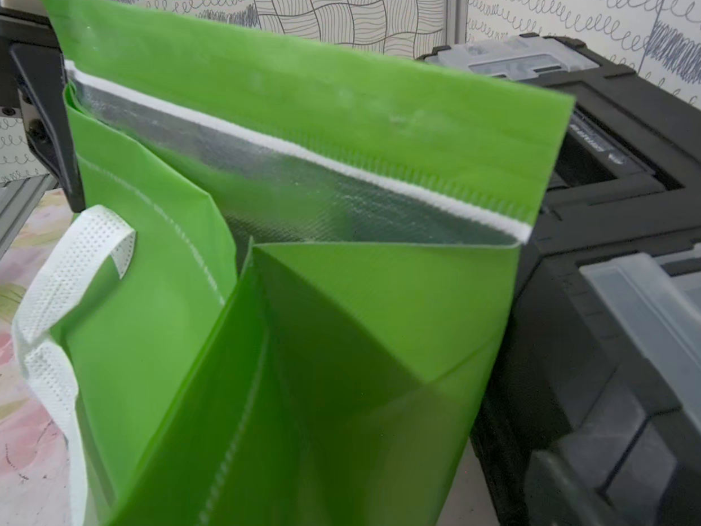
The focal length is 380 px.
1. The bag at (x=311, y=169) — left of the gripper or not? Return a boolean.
true
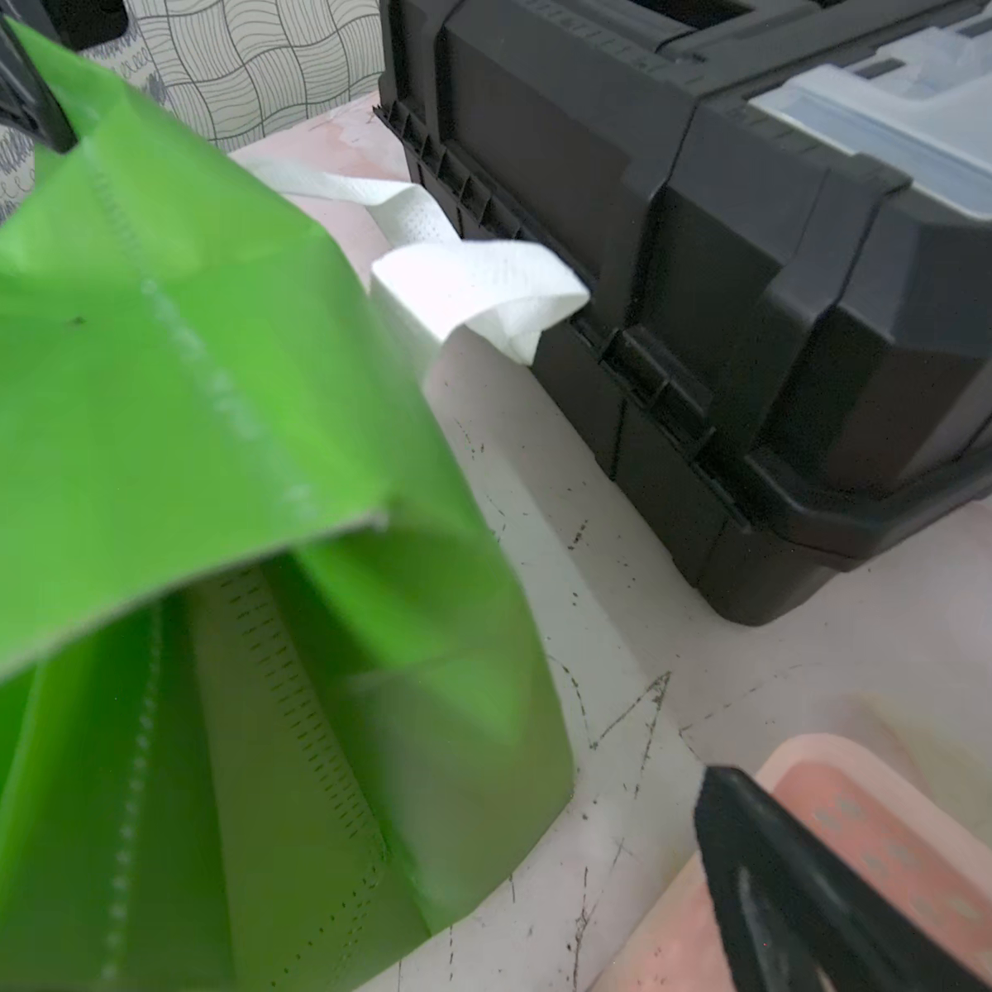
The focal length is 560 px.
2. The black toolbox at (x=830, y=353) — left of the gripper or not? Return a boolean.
false
